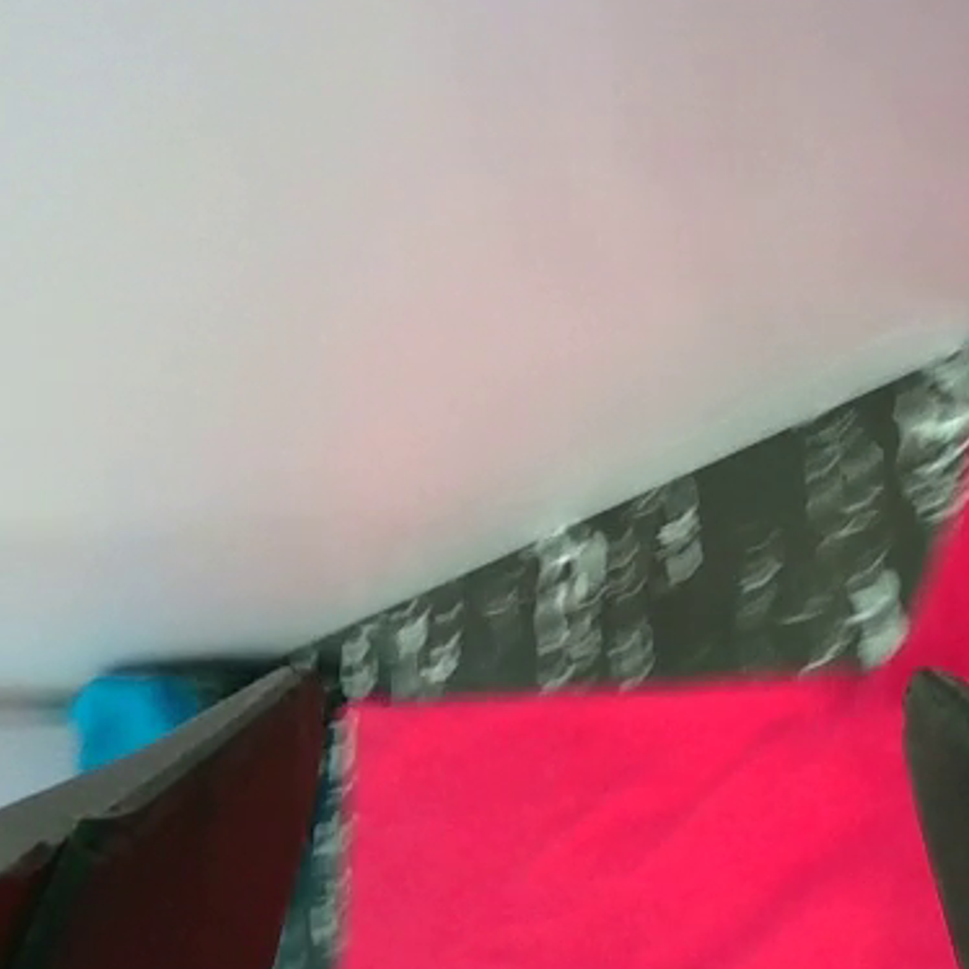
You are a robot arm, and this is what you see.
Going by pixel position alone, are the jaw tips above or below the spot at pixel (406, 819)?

above

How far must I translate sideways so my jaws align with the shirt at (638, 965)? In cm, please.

0.9 cm right

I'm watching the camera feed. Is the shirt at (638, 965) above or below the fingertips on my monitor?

below

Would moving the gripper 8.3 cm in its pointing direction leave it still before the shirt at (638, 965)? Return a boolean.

false

